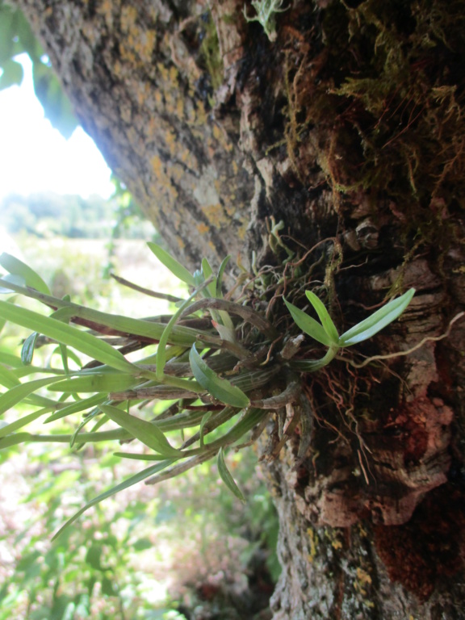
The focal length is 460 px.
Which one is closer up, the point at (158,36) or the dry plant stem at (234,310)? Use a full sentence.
Of the point at (158,36) and the dry plant stem at (234,310), the one in front from the camera's view is the dry plant stem at (234,310).
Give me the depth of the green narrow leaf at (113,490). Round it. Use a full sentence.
The green narrow leaf at (113,490) is at a depth of 23 cm.
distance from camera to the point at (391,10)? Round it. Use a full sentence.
From the lens, the point at (391,10) is about 23 cm away.
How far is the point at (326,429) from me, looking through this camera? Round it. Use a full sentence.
The estimated depth of the point at (326,429) from the camera is 28 cm.
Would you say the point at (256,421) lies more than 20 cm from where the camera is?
Yes
